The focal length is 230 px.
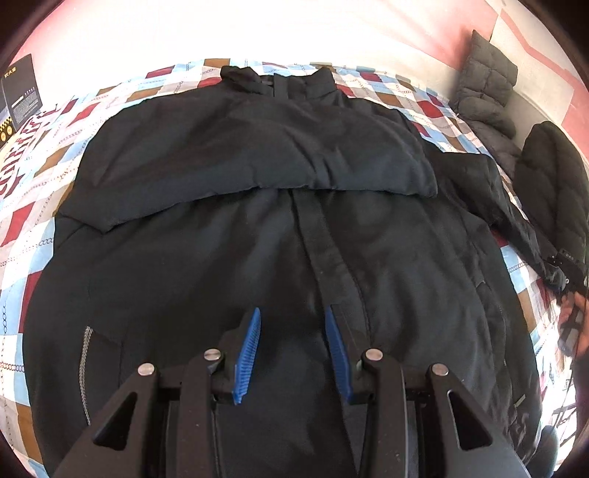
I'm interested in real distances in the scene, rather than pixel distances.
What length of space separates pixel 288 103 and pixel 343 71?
46.6cm

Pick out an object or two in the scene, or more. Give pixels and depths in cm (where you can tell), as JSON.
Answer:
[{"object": "printed cotton bedsheet", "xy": [32, 220]}, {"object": "jacket", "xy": [257, 228], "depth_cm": 15.4}]

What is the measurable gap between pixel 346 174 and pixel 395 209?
0.055 m

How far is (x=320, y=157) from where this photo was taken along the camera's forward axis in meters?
0.177

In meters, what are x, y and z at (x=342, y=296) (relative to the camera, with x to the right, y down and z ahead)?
(0.031, 0.026, 0.131)

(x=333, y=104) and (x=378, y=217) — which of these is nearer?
(x=378, y=217)

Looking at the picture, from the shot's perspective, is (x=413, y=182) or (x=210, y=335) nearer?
(x=210, y=335)

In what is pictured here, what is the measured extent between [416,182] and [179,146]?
0.244 meters

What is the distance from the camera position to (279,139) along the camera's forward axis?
170mm

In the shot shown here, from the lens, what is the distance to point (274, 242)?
14.9 cm

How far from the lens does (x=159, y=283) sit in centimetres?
12.1

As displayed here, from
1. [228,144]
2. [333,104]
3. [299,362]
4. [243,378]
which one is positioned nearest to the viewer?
[243,378]

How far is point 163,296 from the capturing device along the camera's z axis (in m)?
0.117

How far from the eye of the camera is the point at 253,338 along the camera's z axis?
0.094 meters

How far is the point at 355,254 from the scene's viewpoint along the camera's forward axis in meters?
0.151

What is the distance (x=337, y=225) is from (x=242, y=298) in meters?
0.088

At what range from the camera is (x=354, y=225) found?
0.168 m

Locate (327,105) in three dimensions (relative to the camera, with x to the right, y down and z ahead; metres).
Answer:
(0.051, -0.209, 0.268)
